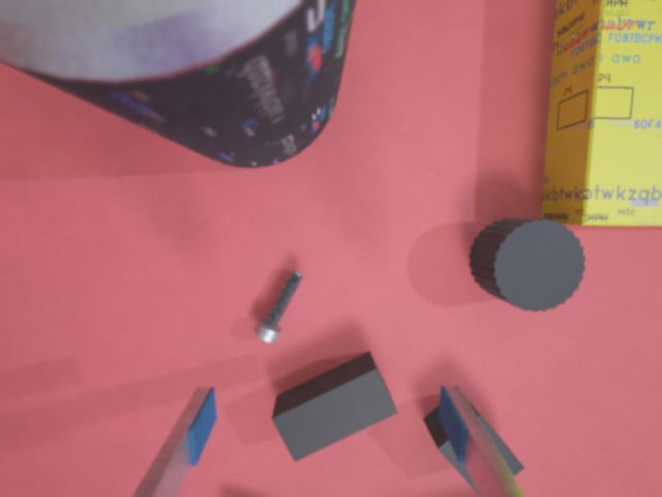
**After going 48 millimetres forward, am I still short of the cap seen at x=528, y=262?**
nope

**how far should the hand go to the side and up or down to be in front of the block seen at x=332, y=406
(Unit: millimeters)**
right: 2 and down: 24

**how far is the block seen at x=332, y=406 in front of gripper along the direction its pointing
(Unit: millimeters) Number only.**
30

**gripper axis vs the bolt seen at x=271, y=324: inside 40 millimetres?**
yep

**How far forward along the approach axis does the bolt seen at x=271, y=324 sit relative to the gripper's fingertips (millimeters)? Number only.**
43

